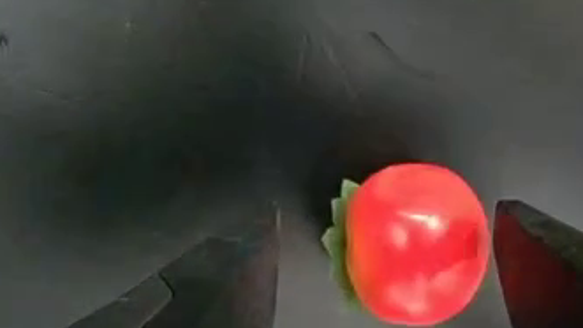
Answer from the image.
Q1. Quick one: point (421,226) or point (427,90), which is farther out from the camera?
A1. point (427,90)

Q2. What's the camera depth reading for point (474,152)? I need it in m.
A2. 0.131 metres

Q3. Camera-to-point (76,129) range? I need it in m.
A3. 0.124 metres

